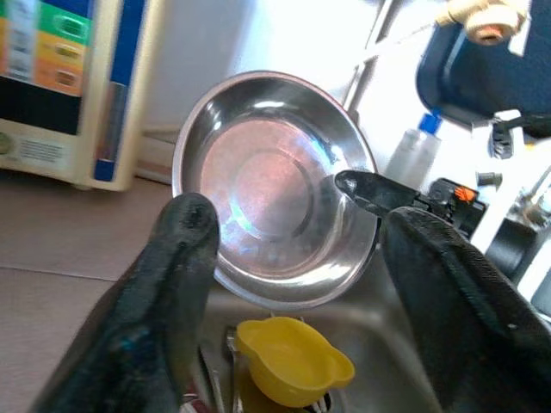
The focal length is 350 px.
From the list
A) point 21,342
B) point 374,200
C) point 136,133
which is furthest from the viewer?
point 136,133

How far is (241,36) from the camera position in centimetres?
45.2

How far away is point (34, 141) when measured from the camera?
0.908 feet

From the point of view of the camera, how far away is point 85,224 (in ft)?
0.971

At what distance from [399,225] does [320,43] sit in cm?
46.2

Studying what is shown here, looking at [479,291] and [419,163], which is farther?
[419,163]

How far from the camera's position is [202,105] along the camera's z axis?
0.197 m

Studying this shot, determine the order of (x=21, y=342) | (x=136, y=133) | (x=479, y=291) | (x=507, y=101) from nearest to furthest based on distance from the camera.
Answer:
(x=479, y=291)
(x=21, y=342)
(x=136, y=133)
(x=507, y=101)

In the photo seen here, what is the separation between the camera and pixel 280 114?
253mm

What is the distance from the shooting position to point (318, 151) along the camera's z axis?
0.883 ft

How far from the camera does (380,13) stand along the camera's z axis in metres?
0.472

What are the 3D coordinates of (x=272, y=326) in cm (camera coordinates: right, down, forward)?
(-1.0, 15.4, 43.9)

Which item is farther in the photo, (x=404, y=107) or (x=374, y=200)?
(x=404, y=107)

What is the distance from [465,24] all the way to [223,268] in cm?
33.8

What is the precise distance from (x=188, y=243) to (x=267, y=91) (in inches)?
7.36

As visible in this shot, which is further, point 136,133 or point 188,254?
point 136,133

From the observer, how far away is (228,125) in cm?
22.9

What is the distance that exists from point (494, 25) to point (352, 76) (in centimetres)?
20.1

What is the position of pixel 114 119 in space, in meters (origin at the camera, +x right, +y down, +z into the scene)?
(-0.142, -0.074, 0.292)

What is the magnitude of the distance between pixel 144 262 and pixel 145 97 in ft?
0.894

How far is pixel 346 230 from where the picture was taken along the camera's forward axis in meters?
0.261

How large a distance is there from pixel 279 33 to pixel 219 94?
310mm

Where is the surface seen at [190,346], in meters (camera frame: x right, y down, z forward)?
(-0.019, 0.029, 0.072)
